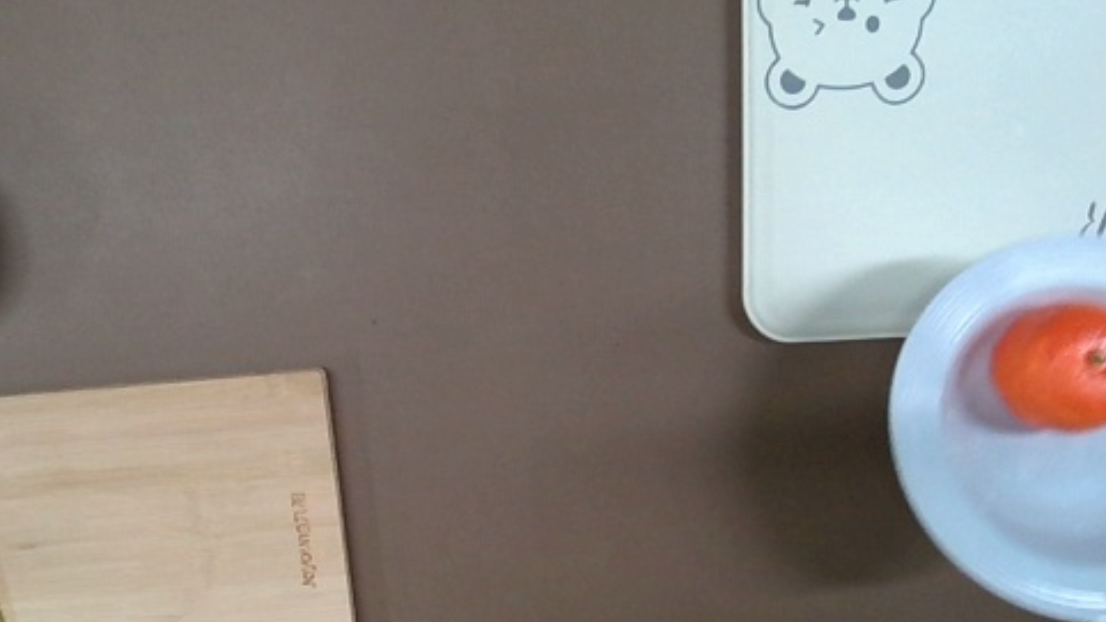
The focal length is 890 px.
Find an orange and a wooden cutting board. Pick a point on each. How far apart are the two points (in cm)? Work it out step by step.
Orange: at (1088, 391), depth ≈ 49.1 cm
Wooden cutting board: at (157, 526), depth ≈ 62.2 cm
Offset in the image plane ≈ 57.4 cm
Depth offset = 62.2 - 49.1 = 13.1 cm
Straight-line distance = √(offset in the image plane² + depth offset²) = √(57.4² + 13.1²) = 58.9 cm
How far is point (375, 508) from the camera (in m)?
0.63
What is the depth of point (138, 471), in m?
0.61
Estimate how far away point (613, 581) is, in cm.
64.3
